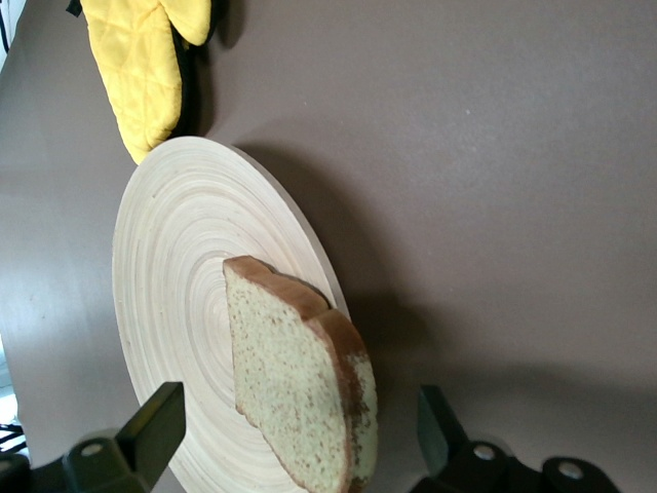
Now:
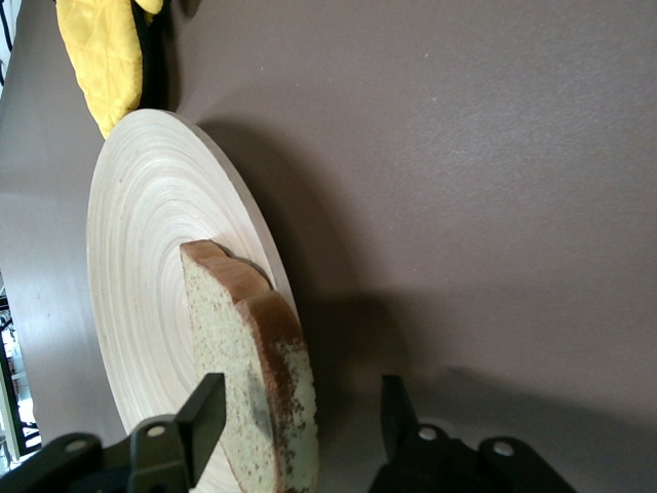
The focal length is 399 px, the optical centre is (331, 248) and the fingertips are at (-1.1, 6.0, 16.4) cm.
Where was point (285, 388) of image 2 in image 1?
[356, 393]
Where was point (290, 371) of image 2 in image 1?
[359, 379]
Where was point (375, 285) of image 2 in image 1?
[410, 289]
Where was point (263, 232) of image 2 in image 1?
[321, 256]
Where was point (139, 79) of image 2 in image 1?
[178, 103]
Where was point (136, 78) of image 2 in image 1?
[175, 103]
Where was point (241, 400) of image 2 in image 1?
[304, 403]
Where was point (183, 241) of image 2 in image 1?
[221, 256]
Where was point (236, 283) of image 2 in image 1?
[302, 303]
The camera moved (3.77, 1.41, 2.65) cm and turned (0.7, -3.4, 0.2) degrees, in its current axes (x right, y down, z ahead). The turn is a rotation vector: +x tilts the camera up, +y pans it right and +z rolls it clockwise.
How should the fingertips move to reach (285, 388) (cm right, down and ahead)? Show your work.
Match in image 1: (356, 393)
Lens distortion: small
Corrected for the turn = (356, 393) rotated by (-0.7, 3.4, -0.2) degrees = (381, 399)
Disparity in x = 381 - 285 = 96 px
Pixels from centre = 381 - 331 = 50 px
Depth = (focal length · move right - pixels from centre · move ahead) / disparity = (399 · 3.77 - 50 · 2.65) / 96 = (1504.23 - 132.5) / 96 = 1371.73 / 96 = 14.3 cm
Right of the camera = (x - centre x) · depth / focal length = (285 - 331) · 14.3 / 399 = -1.6 cm
Down from the camera = (y - centre y) · depth / focal length = (388 - 248) · 14.3 / 399 = 5.0 cm
Offset = (right, down, depth) - fingertips = (-1.6, 5.0, 14.3) - (-1.1, 6.0, 16.4) = (-0.5, -1.0, -2.1) cm
Between the fingers? maybe
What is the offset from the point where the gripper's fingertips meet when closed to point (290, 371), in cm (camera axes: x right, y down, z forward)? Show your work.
Match in image 1: (359, 379)
Lens distortion: small
Corrected for the turn = (359, 379) rotated by (-0.7, 3.4, -0.2) degrees = (384, 385)
Disparity in x = 384 - 290 = 94 px
Pixels from centre = 384 - 331 = 53 px
Depth = (focal length · move right - pixels from centre · move ahead) / disparity = (399 · 3.77 - 53 · 2.65) / 94 = (1504.23 - 140.45) / 94 = 1363.78 / 94 = 14.5 cm
Right of the camera = (x - centre x) · depth / focal length = (290 - 331) · 14.5 / 399 = -1.5 cm
Down from the camera = (y - centre y) · depth / focal length = (371 - 248) · 14.5 / 399 = 4.5 cm
Offset = (right, down, depth) - fingertips = (-1.5, 4.5, 14.5) - (-1.1, 6.0, 16.4) = (-0.4, -1.5, -1.9) cm
Between the fingers? maybe
